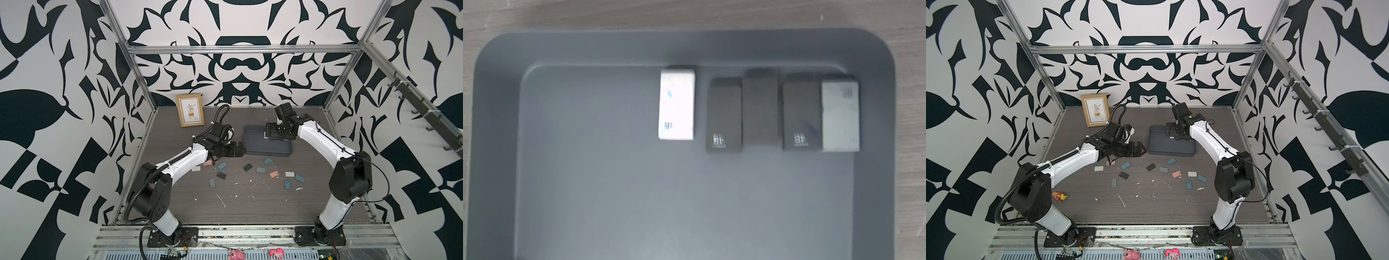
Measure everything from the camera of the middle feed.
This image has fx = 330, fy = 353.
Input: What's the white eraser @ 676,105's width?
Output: Around 26 millimetres.
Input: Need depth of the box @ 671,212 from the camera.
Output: Around 242 millimetres.
